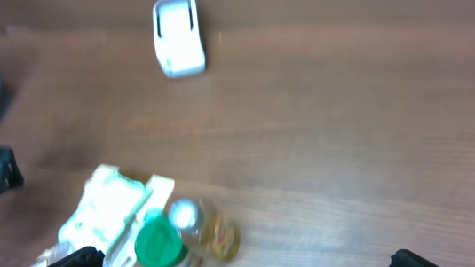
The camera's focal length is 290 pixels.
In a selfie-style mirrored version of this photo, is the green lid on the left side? No.
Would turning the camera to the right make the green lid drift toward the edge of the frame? Yes.
